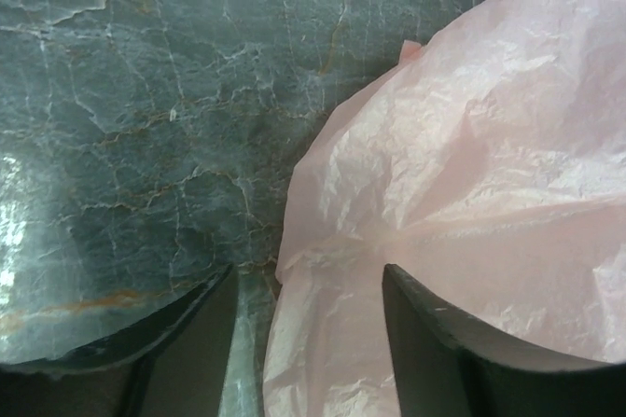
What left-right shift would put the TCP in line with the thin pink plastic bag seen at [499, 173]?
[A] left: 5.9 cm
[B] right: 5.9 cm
B
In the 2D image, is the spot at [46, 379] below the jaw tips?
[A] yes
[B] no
A
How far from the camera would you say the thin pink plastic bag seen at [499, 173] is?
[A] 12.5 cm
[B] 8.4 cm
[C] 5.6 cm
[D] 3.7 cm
A
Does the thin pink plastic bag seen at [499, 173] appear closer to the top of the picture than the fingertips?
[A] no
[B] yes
B
